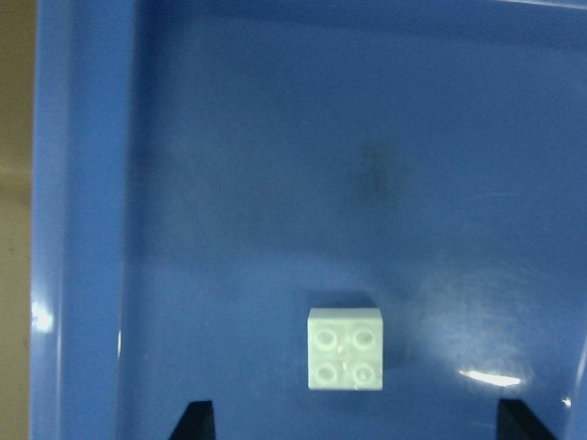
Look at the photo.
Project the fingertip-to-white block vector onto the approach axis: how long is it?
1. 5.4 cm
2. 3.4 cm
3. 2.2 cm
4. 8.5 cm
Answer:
2
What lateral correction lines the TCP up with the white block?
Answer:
left by 0.3 cm
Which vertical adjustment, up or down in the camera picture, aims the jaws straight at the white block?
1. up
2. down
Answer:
1
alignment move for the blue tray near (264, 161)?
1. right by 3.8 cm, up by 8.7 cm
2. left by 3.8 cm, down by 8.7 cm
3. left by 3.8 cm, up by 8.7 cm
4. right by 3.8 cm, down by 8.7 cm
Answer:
3
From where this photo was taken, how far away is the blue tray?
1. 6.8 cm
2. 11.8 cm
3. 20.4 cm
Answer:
3
